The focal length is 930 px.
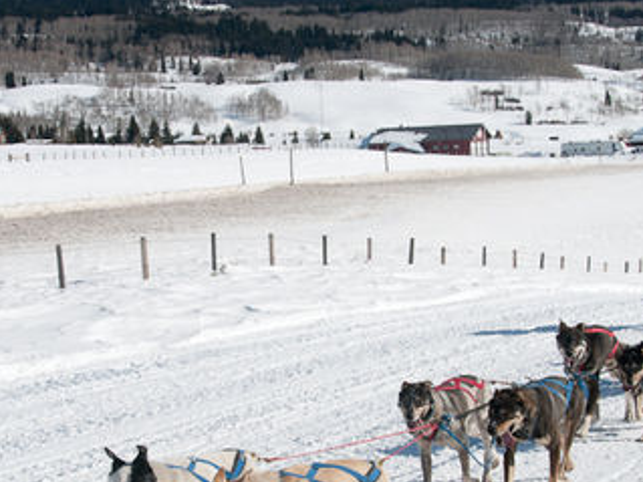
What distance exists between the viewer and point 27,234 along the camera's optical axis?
3876 centimetres

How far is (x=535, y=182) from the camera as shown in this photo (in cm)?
6943

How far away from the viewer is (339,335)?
573 inches

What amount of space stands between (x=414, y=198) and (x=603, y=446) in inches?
1886

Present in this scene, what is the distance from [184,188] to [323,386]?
46.5 metres

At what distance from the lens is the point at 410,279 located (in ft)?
70.1

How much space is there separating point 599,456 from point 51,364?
801cm

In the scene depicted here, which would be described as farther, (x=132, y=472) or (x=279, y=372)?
(x=279, y=372)

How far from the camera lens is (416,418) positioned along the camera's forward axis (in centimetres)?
635

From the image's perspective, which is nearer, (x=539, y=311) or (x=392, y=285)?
(x=539, y=311)

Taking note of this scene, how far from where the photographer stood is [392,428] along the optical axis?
9.17 m

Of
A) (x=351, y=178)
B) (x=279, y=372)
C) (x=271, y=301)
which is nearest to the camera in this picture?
(x=279, y=372)

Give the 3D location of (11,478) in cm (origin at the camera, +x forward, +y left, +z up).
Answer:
(802, 269, -206)

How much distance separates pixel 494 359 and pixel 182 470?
785 centimetres

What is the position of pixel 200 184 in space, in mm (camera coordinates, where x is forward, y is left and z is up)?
(60258, 7783, 3609)

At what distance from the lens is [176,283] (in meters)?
20.2

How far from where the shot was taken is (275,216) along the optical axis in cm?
4621

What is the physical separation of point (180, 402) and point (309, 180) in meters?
55.2

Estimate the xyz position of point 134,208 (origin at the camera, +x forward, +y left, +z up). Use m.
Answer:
(48.67, 9.74, 1.65)

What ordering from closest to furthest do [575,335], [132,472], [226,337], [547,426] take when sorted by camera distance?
[132,472] → [547,426] → [575,335] → [226,337]

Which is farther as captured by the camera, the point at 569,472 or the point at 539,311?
the point at 539,311

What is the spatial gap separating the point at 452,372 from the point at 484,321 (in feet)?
13.7

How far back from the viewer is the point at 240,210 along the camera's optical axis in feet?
159
